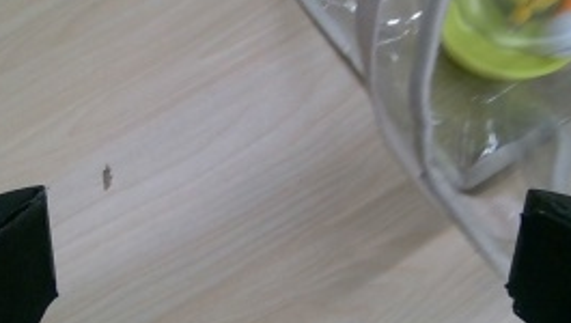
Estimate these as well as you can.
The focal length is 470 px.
(1) Estimate the distance between the camera and the surface at [179, 255]. Report lengths in millimeters.
Solution: It's 273 millimetres away.
(2) What distance is the surface at [343, 125] from the camera at in millimeters?
Solution: The depth is 301 millimetres.
(3) Would you say the surface at [184, 169] lies more than 100 millimetres from where the camera is? Reply YES or NO.
Solution: YES
(4) Which of the surface at [324, 33] and the surface at [227, 233] is at the front, depth-wise?
Solution: the surface at [227, 233]
(5) How much distance separates the camera from the surface at [225, 76] in millimeters?
Solution: Estimated at 308 millimetres.
(6) Camera-to-surface at [46, 179] range in millimeters?
Solution: 282 millimetres from the camera.
